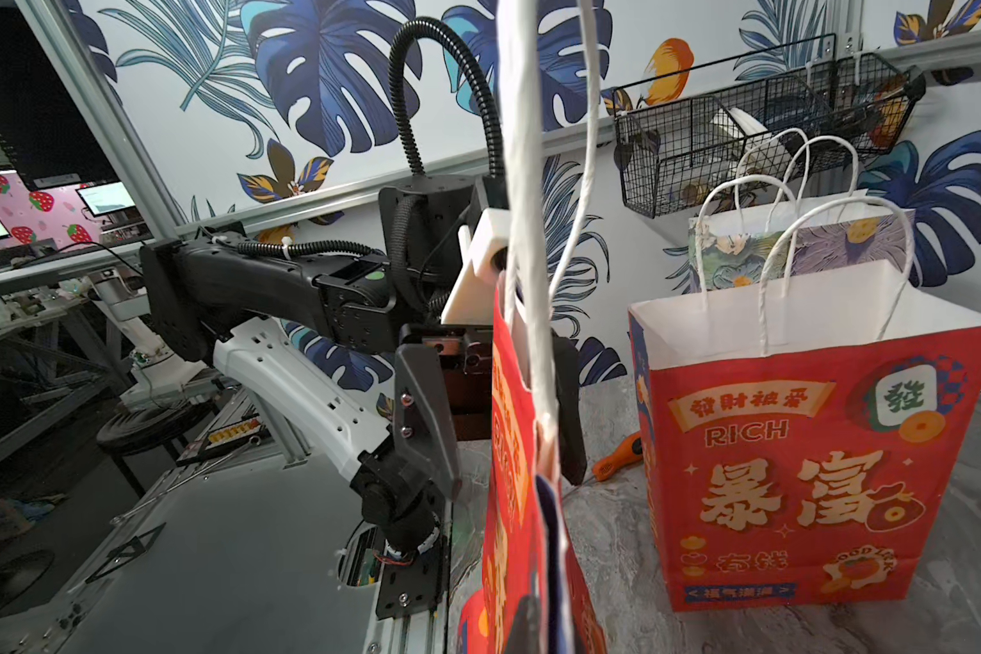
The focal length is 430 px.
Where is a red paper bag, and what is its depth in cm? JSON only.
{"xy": [806, 385], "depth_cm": 28.9}
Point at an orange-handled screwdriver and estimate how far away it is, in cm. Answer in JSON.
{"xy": [627, 455], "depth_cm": 60.5}
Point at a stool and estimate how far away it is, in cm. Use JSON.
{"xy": [132, 433], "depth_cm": 136.5}
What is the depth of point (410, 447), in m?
0.222
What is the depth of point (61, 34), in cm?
50.0
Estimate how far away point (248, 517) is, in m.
0.679
